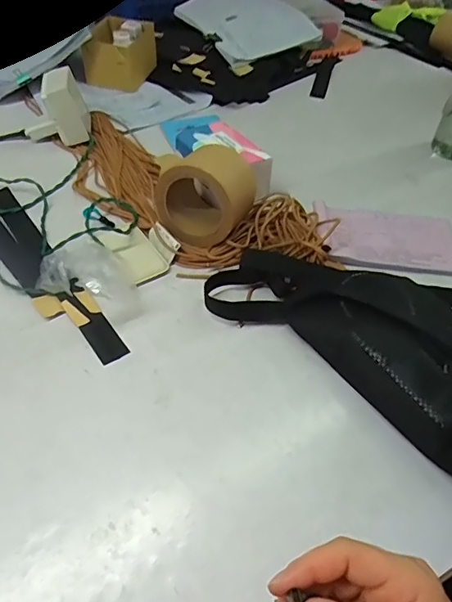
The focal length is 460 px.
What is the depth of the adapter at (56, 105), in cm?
72.0
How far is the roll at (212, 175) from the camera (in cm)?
57.1
